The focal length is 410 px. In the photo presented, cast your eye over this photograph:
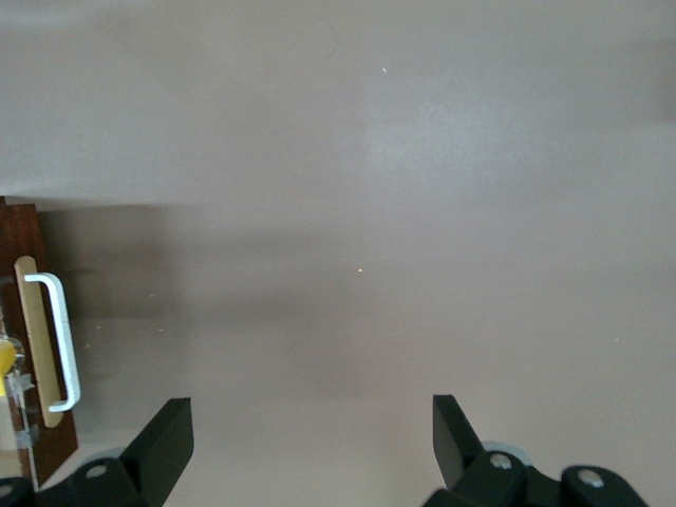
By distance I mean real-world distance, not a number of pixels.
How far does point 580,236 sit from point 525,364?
20.2cm

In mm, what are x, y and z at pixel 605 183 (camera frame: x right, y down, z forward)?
(361, -98, 551)

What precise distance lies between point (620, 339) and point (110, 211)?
76.3 cm

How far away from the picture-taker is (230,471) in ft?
2.147

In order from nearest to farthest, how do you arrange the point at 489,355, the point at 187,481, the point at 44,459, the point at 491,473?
the point at 491,473 < the point at 44,459 < the point at 489,355 < the point at 187,481

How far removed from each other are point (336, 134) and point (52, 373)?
0.460 m

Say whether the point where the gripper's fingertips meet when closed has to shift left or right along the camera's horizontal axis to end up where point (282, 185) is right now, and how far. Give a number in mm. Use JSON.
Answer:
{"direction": "left", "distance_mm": 70}

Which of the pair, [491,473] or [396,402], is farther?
[396,402]

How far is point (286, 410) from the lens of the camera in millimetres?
631

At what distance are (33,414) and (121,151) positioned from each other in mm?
347

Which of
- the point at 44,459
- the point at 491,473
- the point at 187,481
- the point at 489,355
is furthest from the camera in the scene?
the point at 187,481

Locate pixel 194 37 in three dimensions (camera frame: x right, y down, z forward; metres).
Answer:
(-0.194, -0.290, 0.540)

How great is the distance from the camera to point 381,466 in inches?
25.26

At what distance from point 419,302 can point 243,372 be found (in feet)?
0.940

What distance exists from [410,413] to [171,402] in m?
0.517

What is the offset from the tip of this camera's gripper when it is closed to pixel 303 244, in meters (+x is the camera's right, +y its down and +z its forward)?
(-0.042, -0.075, 0.420)

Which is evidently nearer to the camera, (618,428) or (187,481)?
(618,428)

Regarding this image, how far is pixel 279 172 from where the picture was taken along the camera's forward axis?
0.567m

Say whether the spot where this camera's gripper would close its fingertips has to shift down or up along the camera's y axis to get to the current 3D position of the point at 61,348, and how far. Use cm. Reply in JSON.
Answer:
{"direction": "down", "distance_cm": 4.7}

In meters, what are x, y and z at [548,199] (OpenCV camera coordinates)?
(0.286, -0.077, 0.559)

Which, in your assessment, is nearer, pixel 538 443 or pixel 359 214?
pixel 359 214

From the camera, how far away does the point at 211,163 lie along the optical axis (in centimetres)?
56.9

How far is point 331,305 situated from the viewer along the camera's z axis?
23.57 inches

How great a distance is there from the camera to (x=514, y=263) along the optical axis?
57.6 centimetres

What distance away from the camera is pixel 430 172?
55.9 cm

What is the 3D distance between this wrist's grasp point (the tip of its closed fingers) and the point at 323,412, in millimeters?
500

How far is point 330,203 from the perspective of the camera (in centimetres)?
57.2
